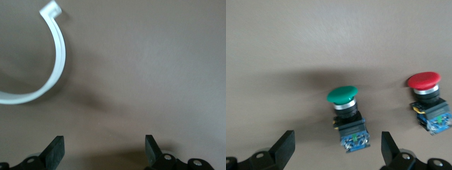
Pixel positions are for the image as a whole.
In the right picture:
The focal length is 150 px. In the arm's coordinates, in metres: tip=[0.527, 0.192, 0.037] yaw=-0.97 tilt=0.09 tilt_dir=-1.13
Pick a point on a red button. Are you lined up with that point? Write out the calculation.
Red button: at (428, 102)
Where the gripper would land: (339, 128)
Offset right in the image ≈ 0.116 m
Offset up in the image ≈ 0.027 m
Image right, in the arm's axes = (cos(yaw), sin(yaw)) = (cos(-0.97), sin(-0.97)) = (0.565, -0.825)
Image up, in the arm's axes = (-sin(yaw), cos(yaw)) = (0.825, 0.565)
Move = offset right × image right + offset up × image up = 0.116 × (0.565, -0.825) + 0.027 × (0.825, 0.565) = (0.088, -0.080) m
Goal = tip + move = (0.527, 0.192) + (0.088, -0.080) = (0.615, 0.112) m
Distance to move = √(0.088² + (-0.080)²) = 0.119 m
Lined up (within 0.02 m)? 0.119 ≥ 0.02, so no
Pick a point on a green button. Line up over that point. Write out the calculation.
Green button: at (347, 117)
Where the gripper would land: (339, 128)
Offset right in the image ≈ 0.010 m
Offset up in the image ≈ 0.013 m
Image right, in the arm's axes = (cos(yaw), sin(yaw)) = (cos(-0.97), sin(-0.97)) = (0.565, -0.825)
Image up, in the arm's axes = (-sin(yaw), cos(yaw)) = (0.825, 0.565)
Move = offset right × image right + offset up × image up = 0.010 × (0.565, -0.825) + 0.013 × (0.825, 0.565) = (0.016, -0.001) m
Goal = tip + move = (0.527, 0.192) + (0.016, -0.001) = (0.543, 0.191) m
Distance to move = √(0.016² + (-0.001)²) = 0.016 m
Already lined up (within 0.02 m)? 0.016 < 0.02, so yes
